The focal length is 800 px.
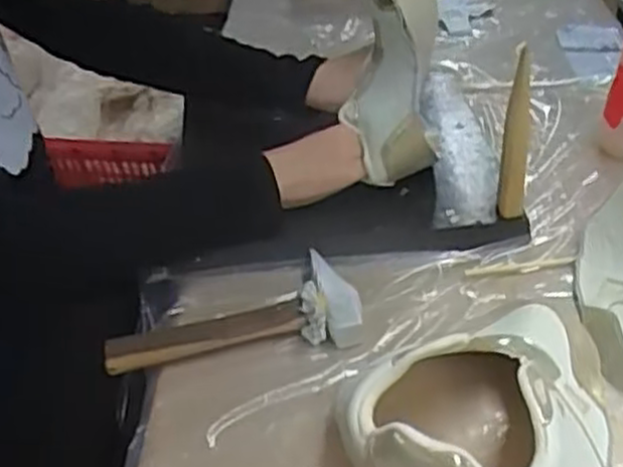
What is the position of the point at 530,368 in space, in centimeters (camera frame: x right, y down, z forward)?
(12.9, 8.0, 45.6)

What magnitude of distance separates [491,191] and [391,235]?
11.1cm

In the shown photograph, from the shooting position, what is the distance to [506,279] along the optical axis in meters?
0.644

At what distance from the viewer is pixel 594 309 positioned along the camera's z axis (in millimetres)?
587

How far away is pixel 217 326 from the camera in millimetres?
599

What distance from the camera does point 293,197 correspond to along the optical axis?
26.52 inches

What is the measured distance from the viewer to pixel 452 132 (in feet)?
2.608

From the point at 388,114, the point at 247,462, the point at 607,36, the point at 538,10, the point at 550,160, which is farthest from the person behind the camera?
the point at 538,10

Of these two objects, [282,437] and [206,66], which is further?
[206,66]

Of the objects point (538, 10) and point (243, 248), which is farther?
point (538, 10)

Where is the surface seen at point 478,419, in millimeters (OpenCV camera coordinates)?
(113, 126, 529)

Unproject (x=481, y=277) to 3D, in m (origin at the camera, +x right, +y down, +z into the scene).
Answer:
(0.139, 0.036, 0.638)

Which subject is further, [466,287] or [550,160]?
[550,160]

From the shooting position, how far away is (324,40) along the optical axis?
103.4 centimetres

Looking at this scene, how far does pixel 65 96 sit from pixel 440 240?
0.751 meters

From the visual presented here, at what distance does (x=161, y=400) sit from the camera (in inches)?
22.01

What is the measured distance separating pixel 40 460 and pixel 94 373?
0.370 feet

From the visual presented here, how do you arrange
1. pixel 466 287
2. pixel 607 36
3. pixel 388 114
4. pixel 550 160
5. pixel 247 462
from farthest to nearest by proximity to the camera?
pixel 607 36 > pixel 550 160 > pixel 388 114 > pixel 466 287 > pixel 247 462

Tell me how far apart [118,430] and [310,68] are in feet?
1.236

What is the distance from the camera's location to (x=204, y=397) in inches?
22.20

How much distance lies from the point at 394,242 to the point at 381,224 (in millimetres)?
18

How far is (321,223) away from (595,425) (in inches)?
11.07

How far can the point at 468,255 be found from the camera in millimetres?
650
